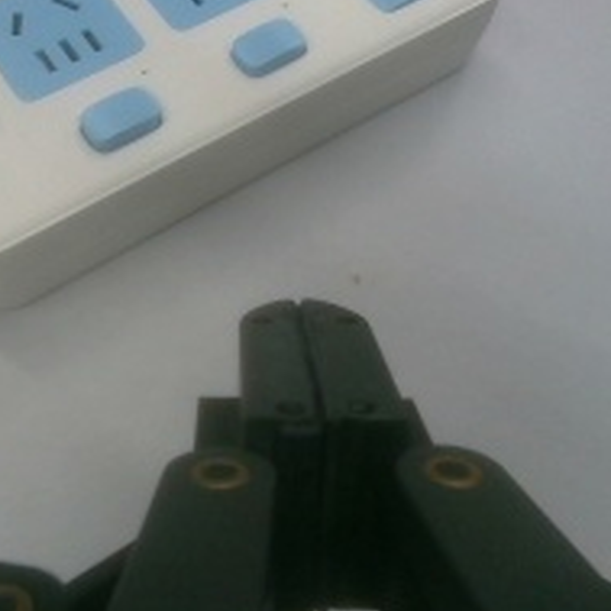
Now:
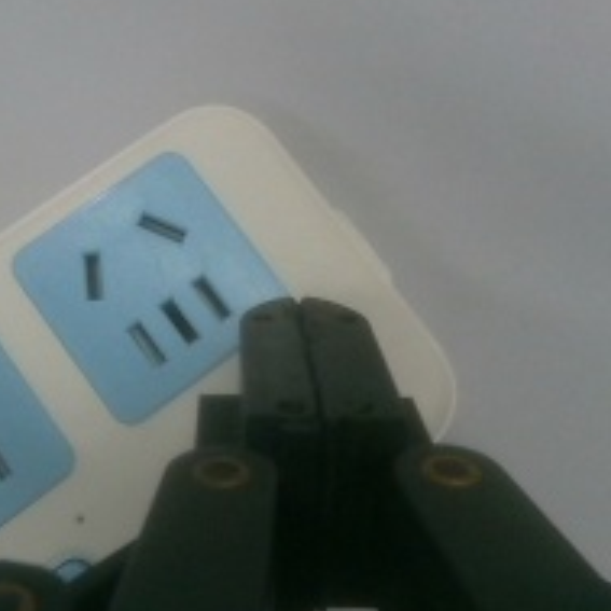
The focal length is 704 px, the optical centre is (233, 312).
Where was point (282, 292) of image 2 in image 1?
out of view
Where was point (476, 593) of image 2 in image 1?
on the gripper
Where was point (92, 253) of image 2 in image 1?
out of view
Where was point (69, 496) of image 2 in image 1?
out of view
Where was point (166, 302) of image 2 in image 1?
out of view
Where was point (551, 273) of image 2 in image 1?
out of view
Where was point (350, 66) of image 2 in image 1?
out of view
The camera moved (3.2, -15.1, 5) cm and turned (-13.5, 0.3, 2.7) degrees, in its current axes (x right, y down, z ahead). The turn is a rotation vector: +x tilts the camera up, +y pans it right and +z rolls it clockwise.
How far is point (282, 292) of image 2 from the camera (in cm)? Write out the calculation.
Same point in image 1: out of view, so can't triangulate
Depth: about 11.5 cm
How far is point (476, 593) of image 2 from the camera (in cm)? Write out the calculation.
Same point in image 1: it moves with the camera, so can't triangulate
Depth: about 5.7 cm
